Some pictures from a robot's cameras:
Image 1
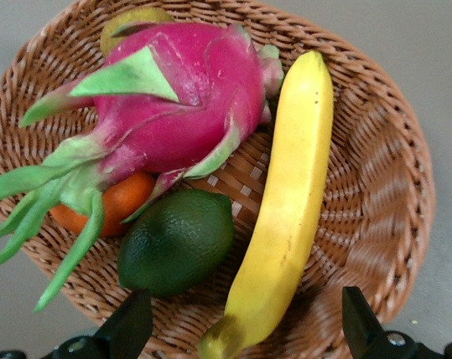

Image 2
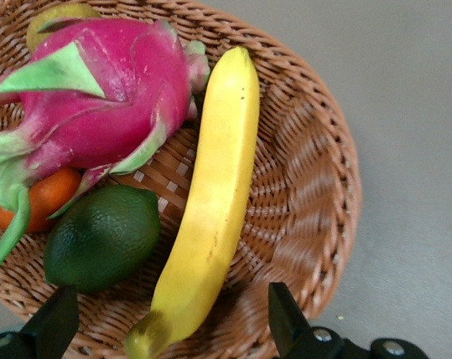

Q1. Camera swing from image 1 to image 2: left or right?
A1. right

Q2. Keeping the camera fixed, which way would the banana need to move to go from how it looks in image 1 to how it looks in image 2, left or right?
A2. left

